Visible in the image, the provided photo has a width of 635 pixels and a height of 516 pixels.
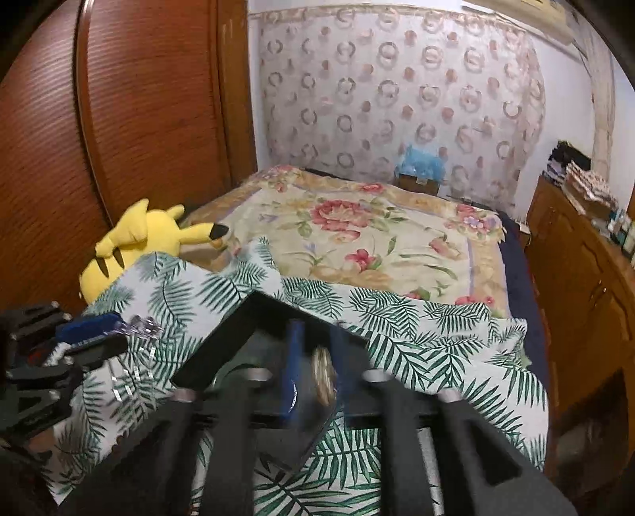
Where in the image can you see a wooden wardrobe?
(119, 119)

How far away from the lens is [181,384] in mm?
175

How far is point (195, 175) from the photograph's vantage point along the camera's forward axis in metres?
1.05

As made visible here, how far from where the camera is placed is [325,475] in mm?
154

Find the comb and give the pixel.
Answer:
[139, 328]

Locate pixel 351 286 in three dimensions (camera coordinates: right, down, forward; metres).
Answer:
(0.098, 0.053, 0.681)

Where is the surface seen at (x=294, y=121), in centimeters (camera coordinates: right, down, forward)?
(-18.9, -125.7, 183.3)

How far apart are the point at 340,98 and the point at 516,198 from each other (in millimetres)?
1589

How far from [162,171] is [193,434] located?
3.704ft

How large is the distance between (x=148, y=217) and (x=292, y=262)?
486mm

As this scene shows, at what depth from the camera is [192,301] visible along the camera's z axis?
1.008ft

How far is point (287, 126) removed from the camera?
1883 mm

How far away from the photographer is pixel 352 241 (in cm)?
88.6

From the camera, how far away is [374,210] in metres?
1.06

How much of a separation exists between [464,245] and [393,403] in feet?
3.27

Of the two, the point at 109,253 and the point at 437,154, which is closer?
the point at 109,253

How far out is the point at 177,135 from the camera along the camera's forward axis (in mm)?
859

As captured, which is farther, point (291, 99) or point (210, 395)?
point (291, 99)

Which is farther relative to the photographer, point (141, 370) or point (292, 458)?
point (141, 370)

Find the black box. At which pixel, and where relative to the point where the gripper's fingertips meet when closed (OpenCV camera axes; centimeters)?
(238, 337), offset (-8.2, 3.7, 11.0)
